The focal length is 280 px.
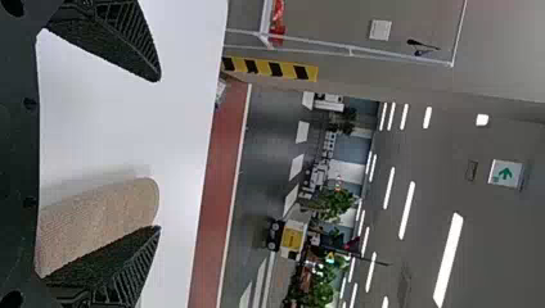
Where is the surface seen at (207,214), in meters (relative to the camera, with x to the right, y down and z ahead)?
(-0.618, 0.592, 2.646)

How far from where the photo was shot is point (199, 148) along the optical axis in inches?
20.05

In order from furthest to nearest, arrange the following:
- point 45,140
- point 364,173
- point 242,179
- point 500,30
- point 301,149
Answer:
point 364,173 > point 301,149 > point 242,179 > point 500,30 > point 45,140

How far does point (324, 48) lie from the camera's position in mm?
1875

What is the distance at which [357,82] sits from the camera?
74.50 inches

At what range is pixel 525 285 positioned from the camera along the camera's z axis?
223.9cm

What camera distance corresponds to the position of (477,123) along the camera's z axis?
3490 mm

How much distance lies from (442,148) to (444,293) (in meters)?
2.280

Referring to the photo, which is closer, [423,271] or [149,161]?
[149,161]

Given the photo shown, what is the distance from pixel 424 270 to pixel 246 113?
379.3 cm

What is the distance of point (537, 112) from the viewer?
186.0 centimetres

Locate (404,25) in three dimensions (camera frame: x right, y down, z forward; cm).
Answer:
(84.5, -82.3, 177.4)

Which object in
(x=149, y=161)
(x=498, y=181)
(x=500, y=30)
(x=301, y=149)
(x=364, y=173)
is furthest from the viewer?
(x=364, y=173)

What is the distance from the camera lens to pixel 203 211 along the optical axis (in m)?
2.551

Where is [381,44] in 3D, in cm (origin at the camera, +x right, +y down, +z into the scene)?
(71.2, -71.4, 181.7)

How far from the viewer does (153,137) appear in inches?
15.05

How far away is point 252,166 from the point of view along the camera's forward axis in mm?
3703

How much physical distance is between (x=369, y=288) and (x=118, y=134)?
9.131 metres

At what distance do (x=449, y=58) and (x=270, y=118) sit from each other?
8.649 ft

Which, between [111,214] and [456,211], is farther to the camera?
[456,211]

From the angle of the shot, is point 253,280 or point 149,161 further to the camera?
point 253,280

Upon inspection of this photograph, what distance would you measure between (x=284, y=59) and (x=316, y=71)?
24.4 centimetres

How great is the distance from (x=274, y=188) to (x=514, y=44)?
406.8cm
